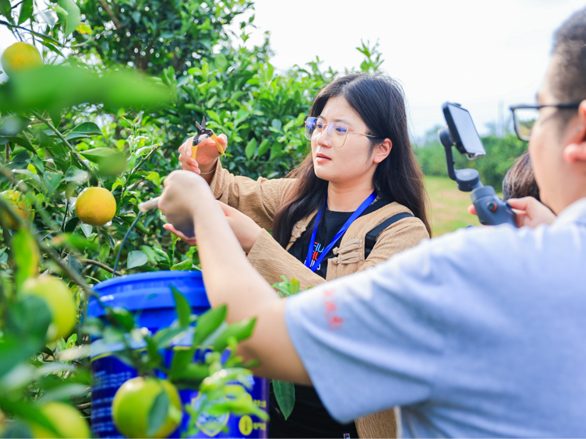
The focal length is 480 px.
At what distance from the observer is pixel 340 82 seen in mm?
1945

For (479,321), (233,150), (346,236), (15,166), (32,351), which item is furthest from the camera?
(233,150)

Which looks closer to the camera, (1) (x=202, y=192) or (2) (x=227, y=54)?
(1) (x=202, y=192)

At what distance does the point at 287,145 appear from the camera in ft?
7.51

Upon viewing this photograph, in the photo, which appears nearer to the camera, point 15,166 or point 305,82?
point 15,166

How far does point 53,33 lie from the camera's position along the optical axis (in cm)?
135

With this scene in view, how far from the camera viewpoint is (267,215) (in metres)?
2.02

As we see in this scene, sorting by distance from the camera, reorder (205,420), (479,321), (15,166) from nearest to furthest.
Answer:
(479,321)
(205,420)
(15,166)

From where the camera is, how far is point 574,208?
0.69 meters

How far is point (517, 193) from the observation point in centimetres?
156

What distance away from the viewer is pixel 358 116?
6.10 ft

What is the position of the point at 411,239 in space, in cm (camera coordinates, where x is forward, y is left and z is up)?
(156, -38, -6)

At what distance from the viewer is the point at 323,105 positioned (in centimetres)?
203

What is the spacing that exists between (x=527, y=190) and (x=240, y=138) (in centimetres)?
124

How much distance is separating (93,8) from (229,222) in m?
2.12

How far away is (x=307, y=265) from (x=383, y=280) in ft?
3.46

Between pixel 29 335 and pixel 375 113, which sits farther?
pixel 375 113

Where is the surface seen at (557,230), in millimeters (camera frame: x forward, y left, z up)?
(657, -366, -15)

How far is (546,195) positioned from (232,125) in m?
1.60

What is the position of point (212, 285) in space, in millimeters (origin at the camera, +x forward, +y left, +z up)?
(728, 122, -99)

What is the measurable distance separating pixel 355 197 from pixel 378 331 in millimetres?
1227

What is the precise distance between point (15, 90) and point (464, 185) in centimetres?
105

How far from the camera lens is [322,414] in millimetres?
1412
